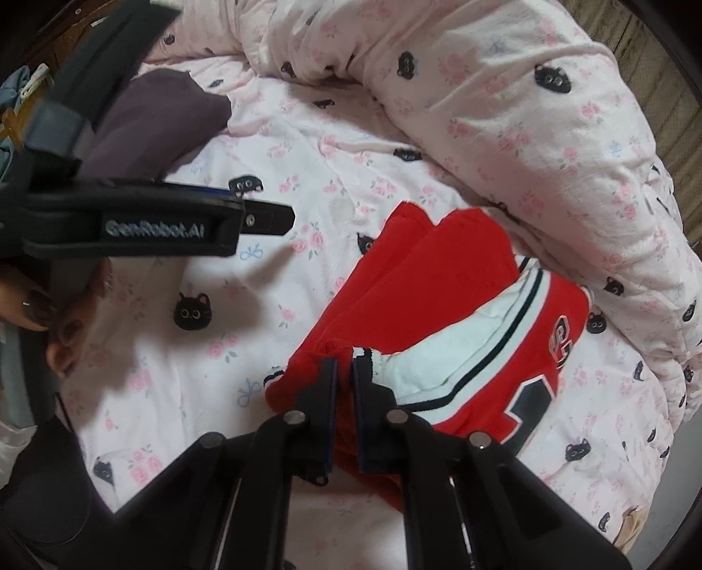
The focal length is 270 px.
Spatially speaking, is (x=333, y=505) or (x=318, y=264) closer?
(x=333, y=505)

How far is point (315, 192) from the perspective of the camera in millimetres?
209

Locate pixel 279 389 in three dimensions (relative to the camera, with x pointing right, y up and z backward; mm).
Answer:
(-33, -49, -129)

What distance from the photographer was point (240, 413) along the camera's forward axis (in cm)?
13.9

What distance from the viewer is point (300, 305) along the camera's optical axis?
17.9cm

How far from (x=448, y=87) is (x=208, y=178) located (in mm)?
227

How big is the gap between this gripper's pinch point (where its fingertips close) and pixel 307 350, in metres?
0.021

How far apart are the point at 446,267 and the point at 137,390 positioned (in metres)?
0.230

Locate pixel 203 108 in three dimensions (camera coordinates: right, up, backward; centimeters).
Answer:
(-15.3, 20.4, -21.3)

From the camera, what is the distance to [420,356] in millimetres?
144

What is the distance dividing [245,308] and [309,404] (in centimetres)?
10.4

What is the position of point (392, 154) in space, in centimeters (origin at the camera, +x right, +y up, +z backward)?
(5.3, 15.1, -26.1)

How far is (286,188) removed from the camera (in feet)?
0.729

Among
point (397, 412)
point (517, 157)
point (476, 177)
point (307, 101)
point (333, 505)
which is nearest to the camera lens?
point (397, 412)

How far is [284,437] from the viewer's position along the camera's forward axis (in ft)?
0.222

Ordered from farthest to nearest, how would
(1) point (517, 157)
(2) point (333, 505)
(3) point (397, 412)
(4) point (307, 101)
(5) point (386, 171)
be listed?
1. (4) point (307, 101)
2. (5) point (386, 171)
3. (1) point (517, 157)
4. (2) point (333, 505)
5. (3) point (397, 412)

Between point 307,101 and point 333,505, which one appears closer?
point 333,505

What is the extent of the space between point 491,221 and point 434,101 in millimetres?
125

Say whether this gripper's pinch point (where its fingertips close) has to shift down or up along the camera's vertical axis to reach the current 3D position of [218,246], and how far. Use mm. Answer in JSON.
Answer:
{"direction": "up", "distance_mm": 53}

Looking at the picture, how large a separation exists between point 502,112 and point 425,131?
9.3cm

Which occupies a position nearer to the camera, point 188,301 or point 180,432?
point 180,432

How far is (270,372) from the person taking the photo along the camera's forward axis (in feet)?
0.507

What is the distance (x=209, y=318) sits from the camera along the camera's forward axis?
0.166 meters

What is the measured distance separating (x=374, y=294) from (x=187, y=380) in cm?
13.1

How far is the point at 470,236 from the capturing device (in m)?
0.190

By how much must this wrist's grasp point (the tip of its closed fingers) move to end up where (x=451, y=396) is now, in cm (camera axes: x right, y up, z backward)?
(5.8, -1.9, -0.1)

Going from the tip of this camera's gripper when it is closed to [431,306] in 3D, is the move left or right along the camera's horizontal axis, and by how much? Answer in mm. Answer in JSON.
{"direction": "right", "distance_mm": 55}
